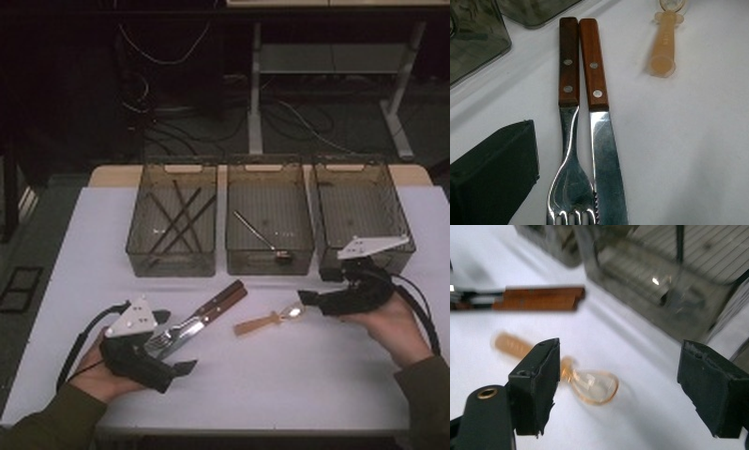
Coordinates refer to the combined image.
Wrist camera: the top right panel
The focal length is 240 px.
At what distance from the camera does the knife located at [602, 150] appear?
Options: 138 millimeters | 80 millimeters | 406 millimeters | 236 millimeters
Answer: 138 millimeters
depth from camera for the fork located at [569, 162]
Options: 135 millimeters | 79 millimeters | 231 millimeters | 395 millimeters
Answer: 135 millimeters
Please compute the straight-line distance between the knife located at [602, 150] and the spot at [543, 218].
Options: 24 millimeters | 45 millimeters
Answer: 45 millimeters
